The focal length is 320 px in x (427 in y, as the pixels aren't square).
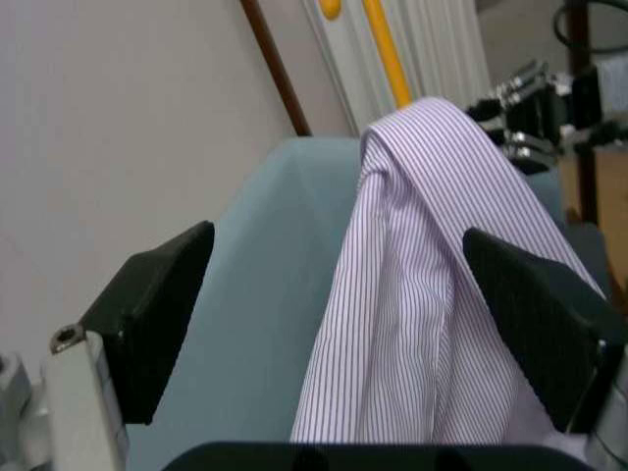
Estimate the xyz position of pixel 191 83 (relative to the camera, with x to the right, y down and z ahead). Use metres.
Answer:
(-0.289, -0.282, 0.774)

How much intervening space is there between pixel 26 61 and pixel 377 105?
114.2cm

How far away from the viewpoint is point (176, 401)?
1.928ft

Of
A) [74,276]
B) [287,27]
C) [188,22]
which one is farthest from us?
[287,27]

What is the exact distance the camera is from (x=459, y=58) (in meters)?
1.14

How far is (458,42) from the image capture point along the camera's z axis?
1117mm

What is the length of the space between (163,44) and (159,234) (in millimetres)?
334

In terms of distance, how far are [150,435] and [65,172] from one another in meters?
0.37

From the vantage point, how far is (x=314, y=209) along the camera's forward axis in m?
0.99

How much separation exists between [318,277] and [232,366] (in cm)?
36.8

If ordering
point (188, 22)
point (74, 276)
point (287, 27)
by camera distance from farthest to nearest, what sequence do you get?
1. point (287, 27)
2. point (188, 22)
3. point (74, 276)

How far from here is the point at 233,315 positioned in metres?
0.72

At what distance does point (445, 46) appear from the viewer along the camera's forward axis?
1138 millimetres

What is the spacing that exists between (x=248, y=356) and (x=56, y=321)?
36.9 cm

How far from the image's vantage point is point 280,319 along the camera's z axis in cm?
83.5

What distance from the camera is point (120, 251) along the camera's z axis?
0.60m

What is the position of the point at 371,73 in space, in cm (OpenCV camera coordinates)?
(24.7, -49.4, 126.7)

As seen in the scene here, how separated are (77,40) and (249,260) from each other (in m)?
0.47

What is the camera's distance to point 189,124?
0.76 metres

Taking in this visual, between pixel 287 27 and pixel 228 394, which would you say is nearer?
pixel 228 394

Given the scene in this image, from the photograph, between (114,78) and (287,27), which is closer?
(114,78)

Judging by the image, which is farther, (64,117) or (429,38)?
(429,38)

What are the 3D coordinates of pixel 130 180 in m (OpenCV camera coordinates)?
(-0.359, -0.086, 0.630)
